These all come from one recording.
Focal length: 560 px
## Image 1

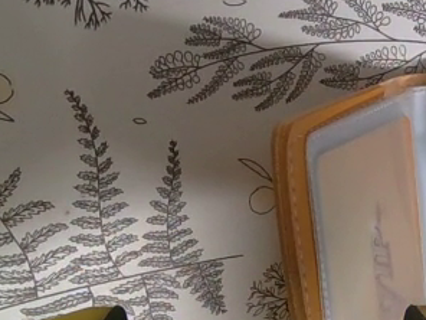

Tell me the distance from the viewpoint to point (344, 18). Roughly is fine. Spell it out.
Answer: Sixteen centimetres.
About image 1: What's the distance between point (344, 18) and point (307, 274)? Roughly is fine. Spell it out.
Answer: Seven centimetres.
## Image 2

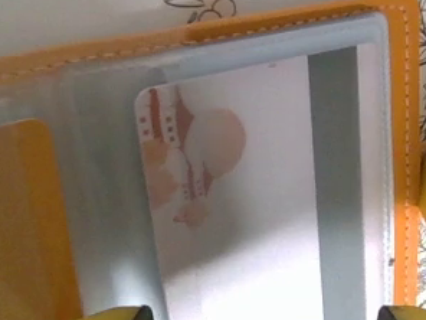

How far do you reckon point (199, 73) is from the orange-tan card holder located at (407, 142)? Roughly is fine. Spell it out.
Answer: Six centimetres.
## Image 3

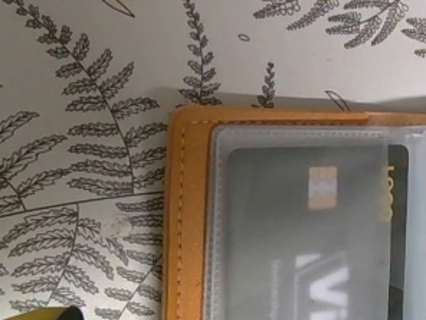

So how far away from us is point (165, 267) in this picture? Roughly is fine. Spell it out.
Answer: Fourteen centimetres.
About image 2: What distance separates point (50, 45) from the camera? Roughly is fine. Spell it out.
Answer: Ten centimetres.
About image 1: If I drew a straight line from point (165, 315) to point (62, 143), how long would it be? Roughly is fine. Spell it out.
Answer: Five centimetres.
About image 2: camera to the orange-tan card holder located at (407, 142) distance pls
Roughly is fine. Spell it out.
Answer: Thirteen centimetres.
